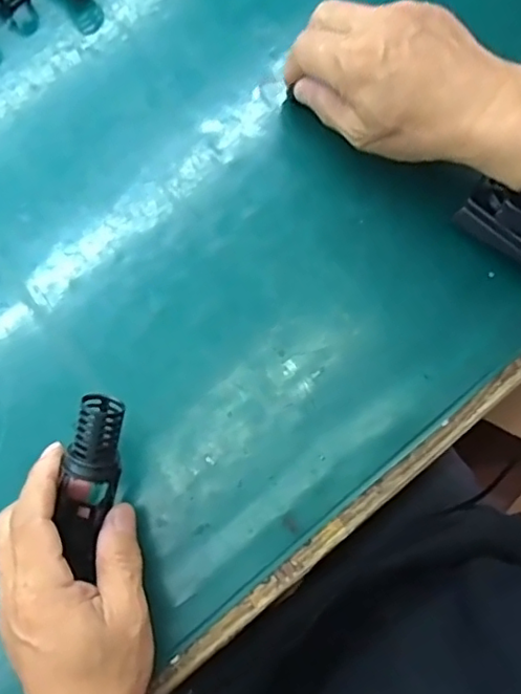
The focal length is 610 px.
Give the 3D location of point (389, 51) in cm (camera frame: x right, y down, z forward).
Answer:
(7.0, -16.2, 35.9)

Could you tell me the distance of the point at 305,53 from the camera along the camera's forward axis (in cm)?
38.4

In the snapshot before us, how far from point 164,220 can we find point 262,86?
0.405ft

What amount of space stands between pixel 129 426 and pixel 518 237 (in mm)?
264

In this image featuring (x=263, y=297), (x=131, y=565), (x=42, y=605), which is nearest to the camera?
(x=42, y=605)

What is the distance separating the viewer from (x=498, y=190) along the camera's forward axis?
0.380 meters

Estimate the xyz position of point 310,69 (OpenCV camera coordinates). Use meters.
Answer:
(0.029, -0.164, 0.383)

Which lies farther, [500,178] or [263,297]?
[263,297]

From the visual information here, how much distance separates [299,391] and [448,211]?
15.3cm

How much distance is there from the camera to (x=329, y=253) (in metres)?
0.413

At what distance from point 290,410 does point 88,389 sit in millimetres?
130

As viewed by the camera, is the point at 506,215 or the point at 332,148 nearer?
the point at 506,215

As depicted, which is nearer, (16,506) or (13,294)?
(16,506)

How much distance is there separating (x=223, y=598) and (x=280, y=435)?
0.104 m

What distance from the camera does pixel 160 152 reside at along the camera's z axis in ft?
1.402

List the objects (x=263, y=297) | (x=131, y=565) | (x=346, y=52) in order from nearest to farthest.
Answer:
1. (x=131, y=565)
2. (x=346, y=52)
3. (x=263, y=297)

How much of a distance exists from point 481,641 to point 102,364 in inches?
10.58

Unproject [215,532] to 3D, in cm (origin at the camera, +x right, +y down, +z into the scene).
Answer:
(-2.7, 11.2, 36.2)

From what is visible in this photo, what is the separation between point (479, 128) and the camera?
353mm

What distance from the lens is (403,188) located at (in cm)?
42.2

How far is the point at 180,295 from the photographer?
398 millimetres

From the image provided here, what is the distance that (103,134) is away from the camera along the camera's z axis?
42.9 centimetres

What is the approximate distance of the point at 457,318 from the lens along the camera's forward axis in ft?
1.325
